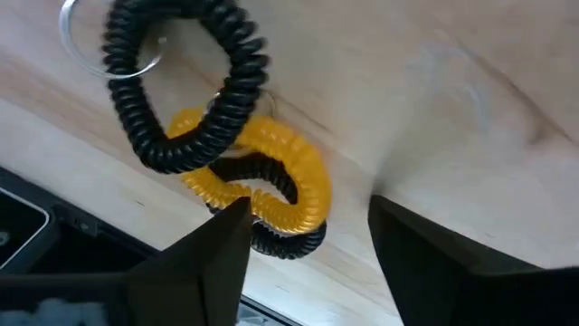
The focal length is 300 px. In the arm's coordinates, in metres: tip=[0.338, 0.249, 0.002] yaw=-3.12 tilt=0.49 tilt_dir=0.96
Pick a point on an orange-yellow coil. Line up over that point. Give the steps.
Orange-yellow coil: pixel (312, 181)
Going straight down, the gripper lands at: (317, 211)
Gap right in the image ≈ -0.002 m
Gap up in the image ≈ 0.022 m
Image right, in the arm's axes = (cos(yaw), sin(yaw)) = (cos(-3.12), sin(-3.12)) = (-1.000, -0.022)
Image up, in the arm's axes = (-sin(yaw), cos(yaw)) = (0.022, -1.000)
Move = gap right · image right + gap up · image up = -0.002 · (-1.000, -0.022) + 0.022 · (0.022, -1.000) = (0.002, -0.022) m
New position = tip + move = (0.338, 0.249) + (0.002, -0.022) = (0.340, 0.227) m
Length of the move = √(0.002² + (-0.022)²) = 0.022 m
Lined up to begin with (within 0.02 m)? 0.022 ≥ 0.02, so no
